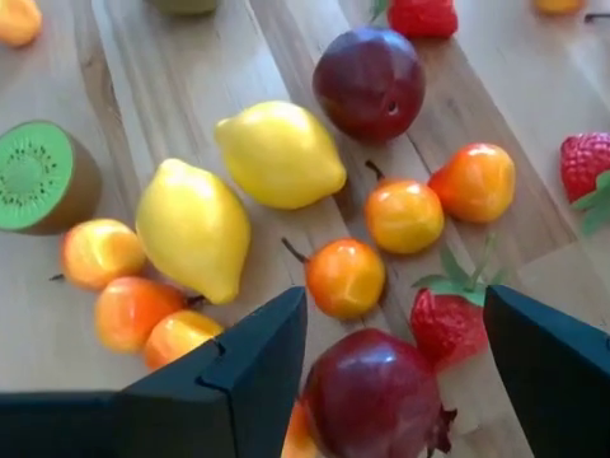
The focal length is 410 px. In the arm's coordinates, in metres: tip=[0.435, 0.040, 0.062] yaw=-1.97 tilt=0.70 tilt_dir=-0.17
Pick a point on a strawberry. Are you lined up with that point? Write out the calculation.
Strawberry: pixel (449, 322)
Where the gripper would land if it went straight down: (416, 317)
Gap right in the picture ≈ 0.011 m
Gap up in the picture ≈ -0.003 m
Picture right, in the arm's axes = (cos(yaw), sin(yaw)) = (cos(-1.97), sin(-1.97)) = (-0.389, -0.921)
Picture up, in the arm's axes = (-sin(yaw), cos(yaw)) = (0.921, -0.389)
Move = gap right × picture right + gap up × picture up = 0.011 × (-0.389, -0.921) + (-0.003) × (0.921, -0.389) = (-0.007, -0.009) m
New position = tip + move = (0.435, 0.040) + (-0.007, -0.009) = (0.428, 0.031) m
Length of the move = √((-0.007)² + (-0.009)²) = 0.011 m
Lined up (within 0.02 m)? 0.011 < 0.02, so yes
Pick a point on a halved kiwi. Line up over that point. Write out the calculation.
Halved kiwi: pixel (27, 177)
Where the gripper would land if it went straight down: (416, 317)
Gap right in the picture ≈ -0.164 m
Gap up in the picture ≈ 0.060 m
Picture right, in the arm's axes = (cos(yaw), sin(yaw)) = (cos(-1.97), sin(-1.97)) = (-0.389, -0.921)
Picture up, in the arm's axes = (-sin(yaw), cos(yaw)) = (0.921, -0.389)
Move = gap right × picture right + gap up × picture up = -0.164 × (-0.389, -0.921) + 0.060 × (0.921, -0.389) = (0.119, 0.128) m
New position = tip + move = (0.435, 0.040) + (0.119, 0.128) = (0.554, 0.168) m
Length of the move = √(0.119² + 0.128²) = 0.175 m
Lined up already (within 0.02 m)? 0.175 ≥ 0.02, so no
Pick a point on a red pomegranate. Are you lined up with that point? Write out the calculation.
Red pomegranate: pixel (372, 400)
Where the gripper would land if it went straight down: (416, 317)
Gap right in the picture ≈ -0.013 m
Gap up in the picture ≈ -0.027 m
Picture right, in the arm's axes = (cos(yaw), sin(yaw)) = (cos(-1.97), sin(-1.97)) = (-0.389, -0.921)
Picture up, in the arm's axes = (-sin(yaw), cos(yaw)) = (0.921, -0.389)
Move = gap right × picture right + gap up × picture up = -0.013 × (-0.389, -0.921) + (-0.027) × (0.921, -0.389) = (-0.020, 0.022) m
New position = tip + move = (0.435, 0.040) + (-0.020, 0.022) = (0.415, 0.062) m
Length of the move = √((-0.020)² + 0.022²) = 0.030 m
Lined up (within 0.02 m)? 0.030 ≥ 0.02, so no
